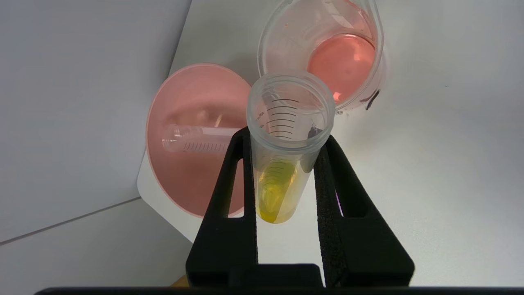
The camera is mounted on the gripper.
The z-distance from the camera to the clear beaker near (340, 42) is 10 inches.
